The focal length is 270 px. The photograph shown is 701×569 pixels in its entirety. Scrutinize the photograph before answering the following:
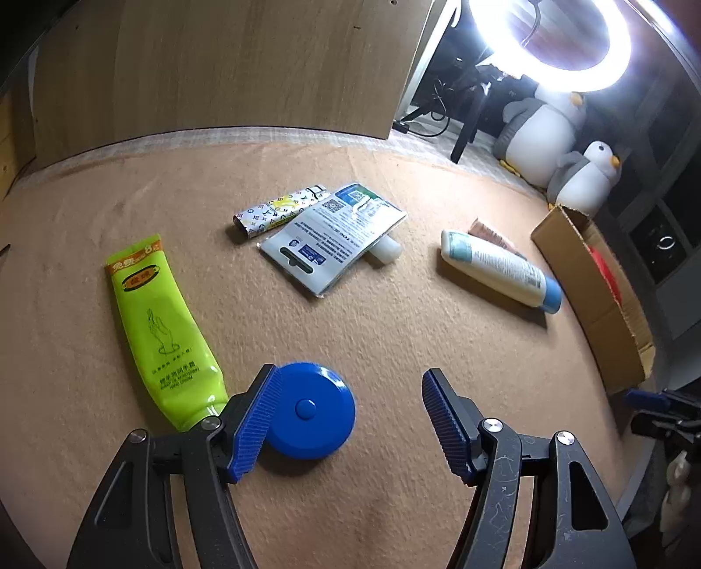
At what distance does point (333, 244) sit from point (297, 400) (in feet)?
0.351

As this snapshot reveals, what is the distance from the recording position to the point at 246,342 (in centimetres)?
14.3

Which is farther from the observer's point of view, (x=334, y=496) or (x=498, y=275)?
(x=498, y=275)

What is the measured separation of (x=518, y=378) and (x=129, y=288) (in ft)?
0.946

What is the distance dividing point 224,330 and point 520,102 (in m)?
0.653

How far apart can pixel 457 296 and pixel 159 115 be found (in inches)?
15.61

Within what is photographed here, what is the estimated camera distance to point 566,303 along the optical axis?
26.2 cm

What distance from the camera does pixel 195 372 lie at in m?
0.111

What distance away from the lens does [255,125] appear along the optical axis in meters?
0.276

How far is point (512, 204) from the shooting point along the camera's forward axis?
352 millimetres

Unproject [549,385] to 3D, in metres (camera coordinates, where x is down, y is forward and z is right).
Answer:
(0.081, 0.187, 0.180)

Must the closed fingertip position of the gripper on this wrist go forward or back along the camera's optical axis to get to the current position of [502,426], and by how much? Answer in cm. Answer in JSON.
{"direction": "back", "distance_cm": 6.0}

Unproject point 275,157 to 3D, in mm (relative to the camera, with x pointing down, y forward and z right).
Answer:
(-143, 242, -78)

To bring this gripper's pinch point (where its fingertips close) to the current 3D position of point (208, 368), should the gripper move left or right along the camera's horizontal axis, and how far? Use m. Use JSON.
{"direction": "left", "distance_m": 0.070}

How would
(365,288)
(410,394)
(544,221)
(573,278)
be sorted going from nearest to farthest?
(410,394), (365,288), (573,278), (544,221)

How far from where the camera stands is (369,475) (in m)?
0.122

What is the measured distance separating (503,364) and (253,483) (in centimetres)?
19.2

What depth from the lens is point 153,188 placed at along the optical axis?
181 mm

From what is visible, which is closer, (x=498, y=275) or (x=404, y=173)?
(x=498, y=275)

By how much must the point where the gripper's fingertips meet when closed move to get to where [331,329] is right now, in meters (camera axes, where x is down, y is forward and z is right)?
(-0.015, 0.032, -0.012)

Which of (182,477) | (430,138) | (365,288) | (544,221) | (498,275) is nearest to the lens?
(182,477)

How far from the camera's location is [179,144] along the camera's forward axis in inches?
8.85

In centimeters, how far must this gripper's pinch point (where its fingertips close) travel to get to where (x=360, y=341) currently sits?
3.4

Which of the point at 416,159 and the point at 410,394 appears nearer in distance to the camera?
the point at 410,394

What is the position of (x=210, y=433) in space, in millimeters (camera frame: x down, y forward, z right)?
(43, 67, -44)

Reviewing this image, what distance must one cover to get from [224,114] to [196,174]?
12.0cm

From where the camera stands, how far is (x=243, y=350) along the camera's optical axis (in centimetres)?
14.1
